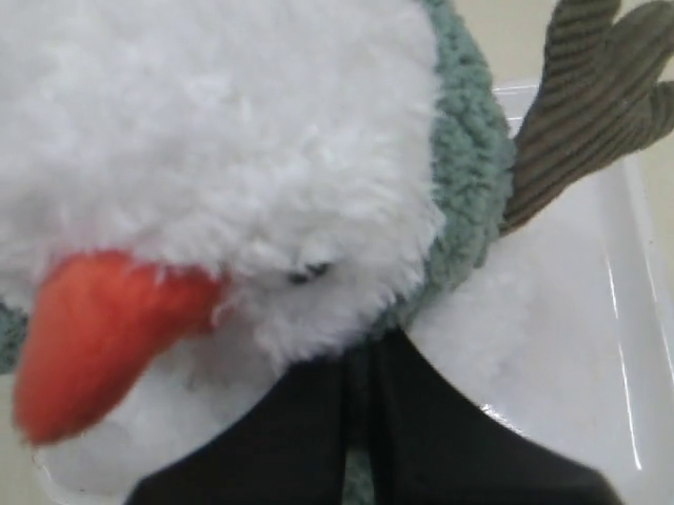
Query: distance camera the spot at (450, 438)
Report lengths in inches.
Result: About 2.6in from the camera.
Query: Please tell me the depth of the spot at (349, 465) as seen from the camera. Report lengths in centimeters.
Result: 10.5cm or so.
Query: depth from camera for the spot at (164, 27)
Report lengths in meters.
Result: Roughly 0.075m.
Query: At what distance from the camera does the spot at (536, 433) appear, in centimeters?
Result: Roughly 20.3cm from the viewpoint.
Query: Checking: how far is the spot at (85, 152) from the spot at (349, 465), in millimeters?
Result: Approximately 76mm.
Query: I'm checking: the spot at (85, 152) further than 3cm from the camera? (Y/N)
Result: Y
